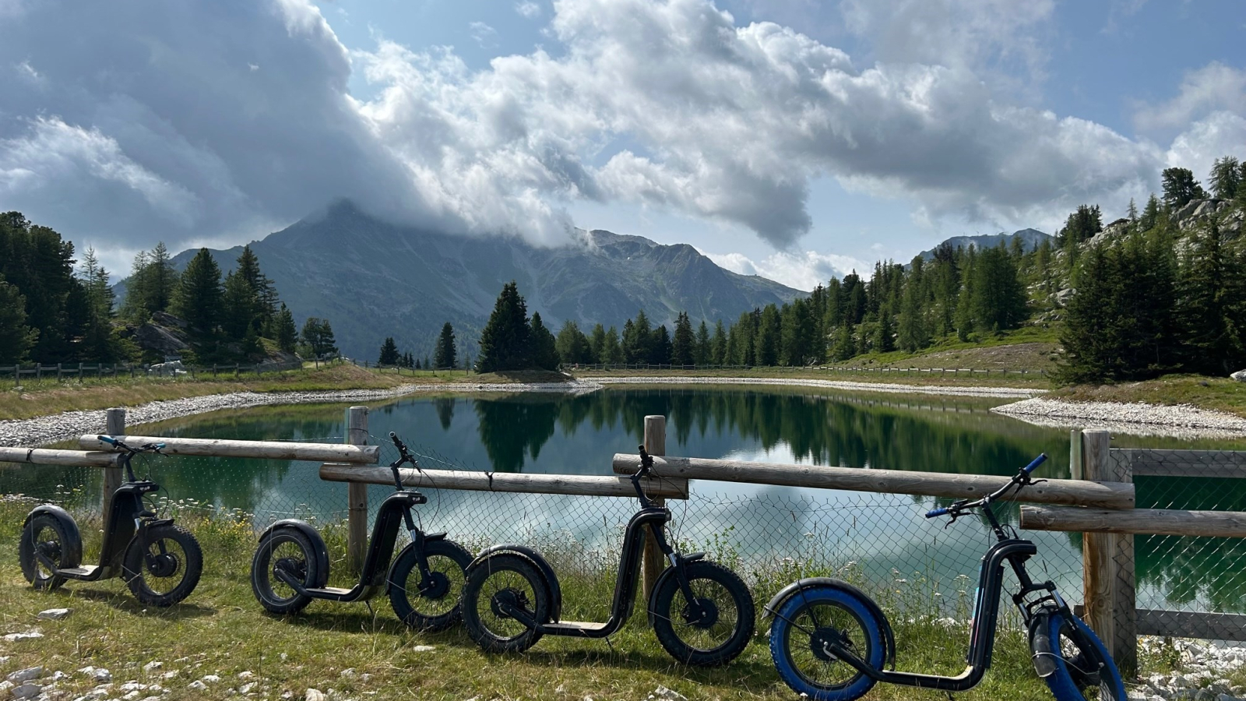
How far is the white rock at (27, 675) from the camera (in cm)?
470.7
